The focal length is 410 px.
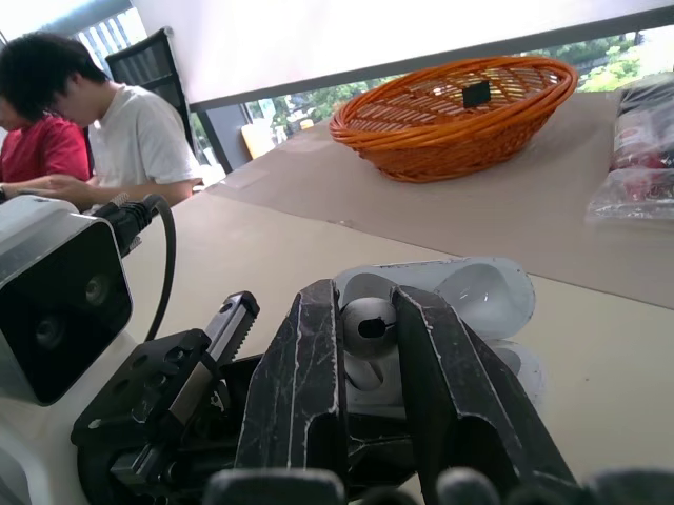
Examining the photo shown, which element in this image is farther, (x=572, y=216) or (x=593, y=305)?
(x=572, y=216)

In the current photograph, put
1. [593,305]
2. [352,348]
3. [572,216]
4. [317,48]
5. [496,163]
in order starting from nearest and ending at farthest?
[352,348], [593,305], [572,216], [496,163], [317,48]

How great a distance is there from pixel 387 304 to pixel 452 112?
53.3cm

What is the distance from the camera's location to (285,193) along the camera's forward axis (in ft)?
1.854

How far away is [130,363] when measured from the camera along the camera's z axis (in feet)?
0.437

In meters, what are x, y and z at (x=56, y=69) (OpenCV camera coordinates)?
(-0.702, -0.459, 1.012)

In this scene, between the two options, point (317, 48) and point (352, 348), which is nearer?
point (352, 348)

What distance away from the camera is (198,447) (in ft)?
0.380

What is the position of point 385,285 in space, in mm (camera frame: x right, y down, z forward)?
(12, 8, 106)

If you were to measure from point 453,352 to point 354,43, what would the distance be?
982 millimetres

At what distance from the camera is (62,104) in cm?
106.1

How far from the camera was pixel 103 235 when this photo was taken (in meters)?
0.123

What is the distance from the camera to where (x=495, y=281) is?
0.111 meters

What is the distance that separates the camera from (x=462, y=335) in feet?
0.235

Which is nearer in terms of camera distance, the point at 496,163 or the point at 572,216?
the point at 572,216

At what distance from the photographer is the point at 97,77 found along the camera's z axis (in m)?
1.079

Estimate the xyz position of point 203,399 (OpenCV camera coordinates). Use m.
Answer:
(-0.043, 0.046, 0.131)

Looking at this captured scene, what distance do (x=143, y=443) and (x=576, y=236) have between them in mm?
322

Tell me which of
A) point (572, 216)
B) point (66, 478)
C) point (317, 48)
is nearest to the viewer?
point (66, 478)

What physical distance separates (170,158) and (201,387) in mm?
1119

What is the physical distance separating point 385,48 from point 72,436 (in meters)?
0.921

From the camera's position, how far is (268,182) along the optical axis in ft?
2.056

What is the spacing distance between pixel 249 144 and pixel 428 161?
3.775 feet
